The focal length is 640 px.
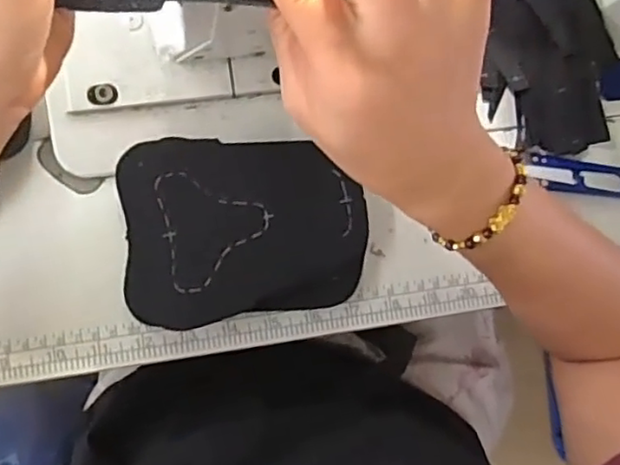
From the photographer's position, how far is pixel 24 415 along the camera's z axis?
555 millimetres

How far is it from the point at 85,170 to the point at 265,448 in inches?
7.80

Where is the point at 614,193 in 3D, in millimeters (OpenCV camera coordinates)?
(202, -26, 425)

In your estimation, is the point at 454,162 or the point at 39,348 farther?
the point at 39,348

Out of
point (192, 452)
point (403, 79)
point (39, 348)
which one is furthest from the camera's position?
point (39, 348)

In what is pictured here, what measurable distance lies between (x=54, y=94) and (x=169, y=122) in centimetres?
7.0

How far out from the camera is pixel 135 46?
381 millimetres

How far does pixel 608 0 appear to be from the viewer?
1.338 feet

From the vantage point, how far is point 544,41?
0.412 m

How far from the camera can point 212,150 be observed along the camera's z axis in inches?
14.68

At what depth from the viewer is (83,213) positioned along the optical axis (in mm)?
381

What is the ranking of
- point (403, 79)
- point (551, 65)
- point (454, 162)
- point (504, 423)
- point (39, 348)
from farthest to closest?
point (504, 423)
point (551, 65)
point (39, 348)
point (454, 162)
point (403, 79)

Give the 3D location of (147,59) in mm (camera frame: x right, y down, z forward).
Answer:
(-97, -104, 381)

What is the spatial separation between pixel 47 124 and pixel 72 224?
0.063m

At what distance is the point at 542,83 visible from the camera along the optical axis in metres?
0.418

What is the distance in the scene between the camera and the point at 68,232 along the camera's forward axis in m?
0.381

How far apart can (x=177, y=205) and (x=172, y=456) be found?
138 mm

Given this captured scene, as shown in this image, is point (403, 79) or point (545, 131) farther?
point (545, 131)

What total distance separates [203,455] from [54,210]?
17.3 cm

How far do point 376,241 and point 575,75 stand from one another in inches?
6.71

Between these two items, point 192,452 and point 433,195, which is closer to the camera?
point 433,195

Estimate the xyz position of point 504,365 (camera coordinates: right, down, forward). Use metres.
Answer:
(0.198, 0.135, 0.650)

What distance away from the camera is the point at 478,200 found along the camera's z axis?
0.276 m
